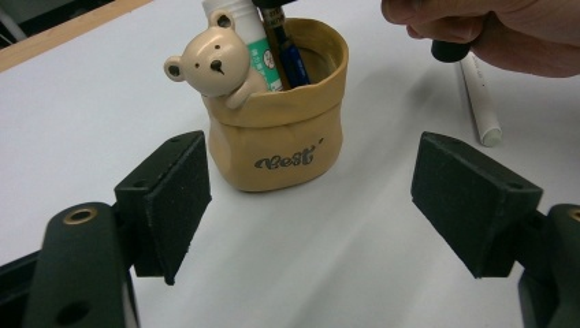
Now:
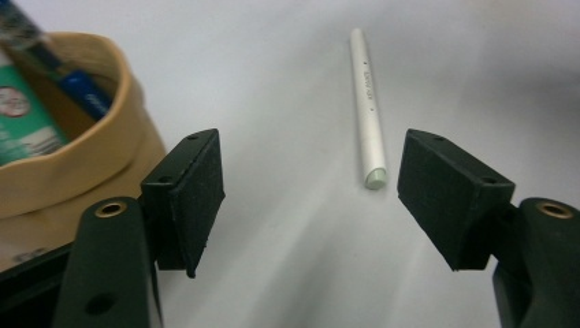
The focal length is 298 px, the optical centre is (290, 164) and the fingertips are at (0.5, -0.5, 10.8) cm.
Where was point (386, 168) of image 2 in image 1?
[499, 130]
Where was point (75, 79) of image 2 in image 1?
[293, 50]
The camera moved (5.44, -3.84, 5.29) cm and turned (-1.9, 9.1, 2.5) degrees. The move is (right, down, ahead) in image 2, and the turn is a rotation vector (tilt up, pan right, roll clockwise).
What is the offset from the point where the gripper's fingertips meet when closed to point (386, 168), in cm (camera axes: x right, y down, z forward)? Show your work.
In image 1: (499, 130)
Lens distortion: small
Corrected for the turn = (499, 130) rotated by (1.9, -9.1, -2.5) degrees = (434, 116)
Disparity in y = 116 − 168 = -52 px
Pixels from centre = 116 − 164 = -48 px
Depth = (focal length × move down − pixels from centre × move ahead) / disparity = (298 × (-3.84) − (-48) × 5.29) / (-52) = (-1144.32 − (-253.92)) / (-52) = -890.4 / (-52) = 17.1 cm
Right of the camera = (x − centre x) × depth / focal length = (386 − 290) × 17.1 / 298 = 5.5 cm
Down from the camera = (y − centre y) × depth / focal length = (168 − 164) × 17.1 / 298 = 0.2 cm
Offset = (right, down, depth) − fingertips = (5.5, 0.2, 17.1) − (0.5, -0.5, 10.8) = (5.0, 0.7, 6.3) cm
Between the fingers? no
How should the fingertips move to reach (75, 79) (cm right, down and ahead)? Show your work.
In image 1: (293, 50)
Lens distortion: small
Corrected for the turn = (293, 50) rotated by (1.9, -9.1, -2.5) degrees = (240, 38)
Disparity in x = 240 − 75 = 165 px
Pixels from centre = 240 − 290 = -50 px
Depth = (focal length × move right − pixels from centre × move ahead) / disparity = (298 × 5.44 − (-50) × 5.29) / 165 = (1621.12 − (-264.5)) / 165 = 1885.62 / 165 = 11.4 cm
Right of the camera = (x − centre x) × depth / focal length = (75 − 290) × 11.4 / 298 = -8.2 cm
Down from the camera = (y − centre y) × depth / focal length = (79 − 164) × 11.4 / 298 = -3.3 cm
Offset = (right, down, depth) − fingertips = (-8.2, -3.3, 11.4) − (0.5, -0.5, 10.8) = (-8.7, -2.8, 0.6) cm
Between the fingers? no
